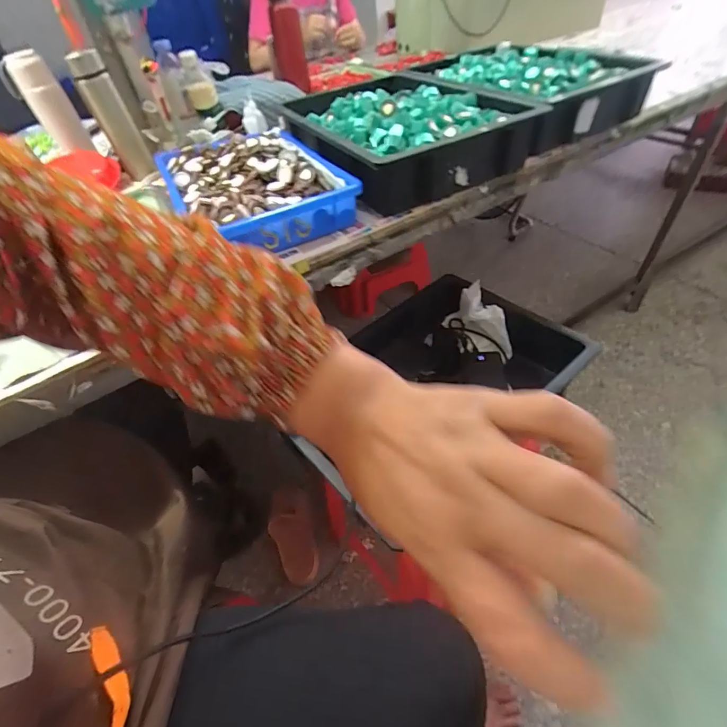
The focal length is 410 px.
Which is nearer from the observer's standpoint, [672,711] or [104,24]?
[672,711]

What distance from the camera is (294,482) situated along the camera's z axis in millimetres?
1213

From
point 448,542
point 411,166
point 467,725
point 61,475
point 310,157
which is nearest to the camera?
point 448,542

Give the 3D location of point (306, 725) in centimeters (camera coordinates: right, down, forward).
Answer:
(-5.2, 32.9, 37.0)

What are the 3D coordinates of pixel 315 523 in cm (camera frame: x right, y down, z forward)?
(-12.2, 40.9, 103.8)

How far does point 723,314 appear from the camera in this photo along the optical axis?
4.694 feet

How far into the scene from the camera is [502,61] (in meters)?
0.919

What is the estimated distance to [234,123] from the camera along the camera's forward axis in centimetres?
94.5

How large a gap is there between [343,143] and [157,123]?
55.7 centimetres

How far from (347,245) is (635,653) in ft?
1.788

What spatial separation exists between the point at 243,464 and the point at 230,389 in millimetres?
1092

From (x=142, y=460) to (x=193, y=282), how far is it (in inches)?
16.95

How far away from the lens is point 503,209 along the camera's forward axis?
6.845 feet

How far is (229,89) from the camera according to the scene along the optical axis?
1002 mm

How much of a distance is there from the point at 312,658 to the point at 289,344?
0.348m

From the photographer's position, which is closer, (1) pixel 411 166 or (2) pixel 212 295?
(2) pixel 212 295

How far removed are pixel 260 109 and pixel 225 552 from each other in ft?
3.596

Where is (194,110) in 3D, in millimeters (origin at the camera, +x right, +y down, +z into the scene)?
(-393, -589, 948)

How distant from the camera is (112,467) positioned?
0.530 metres

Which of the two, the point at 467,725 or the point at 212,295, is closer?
the point at 212,295

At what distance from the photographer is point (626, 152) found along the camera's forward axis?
2.262m

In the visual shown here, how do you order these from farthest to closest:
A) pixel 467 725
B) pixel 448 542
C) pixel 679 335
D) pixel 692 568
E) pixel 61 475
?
pixel 679 335 → pixel 61 475 → pixel 467 725 → pixel 692 568 → pixel 448 542

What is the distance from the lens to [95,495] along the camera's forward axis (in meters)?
0.512
